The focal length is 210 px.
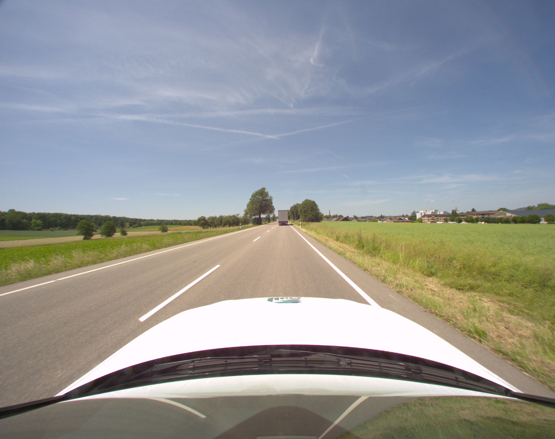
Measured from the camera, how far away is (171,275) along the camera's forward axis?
5.90 meters

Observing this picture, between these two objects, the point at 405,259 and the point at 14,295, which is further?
the point at 405,259

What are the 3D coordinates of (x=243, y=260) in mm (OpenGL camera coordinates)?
(-1444, -1583, -7987)

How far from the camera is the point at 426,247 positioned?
30.0 feet

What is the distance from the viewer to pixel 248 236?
19.3m

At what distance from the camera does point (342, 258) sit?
7.94 m

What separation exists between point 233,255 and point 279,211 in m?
44.3

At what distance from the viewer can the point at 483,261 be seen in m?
6.56

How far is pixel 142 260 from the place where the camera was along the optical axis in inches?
322

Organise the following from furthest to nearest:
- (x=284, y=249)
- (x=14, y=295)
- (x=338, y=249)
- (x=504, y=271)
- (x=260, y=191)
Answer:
(x=260, y=191)
(x=284, y=249)
(x=338, y=249)
(x=504, y=271)
(x=14, y=295)

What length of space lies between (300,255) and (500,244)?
8753mm

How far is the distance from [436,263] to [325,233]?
17.0m

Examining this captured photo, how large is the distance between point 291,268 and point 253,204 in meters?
71.4

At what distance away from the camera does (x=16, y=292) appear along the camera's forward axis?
461 cm

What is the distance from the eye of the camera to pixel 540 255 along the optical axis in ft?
21.0

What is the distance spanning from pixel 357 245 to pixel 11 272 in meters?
15.2

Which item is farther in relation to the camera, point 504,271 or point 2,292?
point 504,271

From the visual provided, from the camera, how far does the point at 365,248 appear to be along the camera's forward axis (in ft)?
37.1

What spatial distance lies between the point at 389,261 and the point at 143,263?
9365mm

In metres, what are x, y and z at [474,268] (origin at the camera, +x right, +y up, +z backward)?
(6.36, -1.64, -6.85)

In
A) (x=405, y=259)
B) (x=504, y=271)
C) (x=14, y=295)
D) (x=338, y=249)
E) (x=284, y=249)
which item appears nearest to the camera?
(x=14, y=295)

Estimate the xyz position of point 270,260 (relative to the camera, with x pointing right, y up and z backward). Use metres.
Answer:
(-0.40, -1.57, -7.90)

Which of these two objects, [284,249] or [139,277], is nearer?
[139,277]
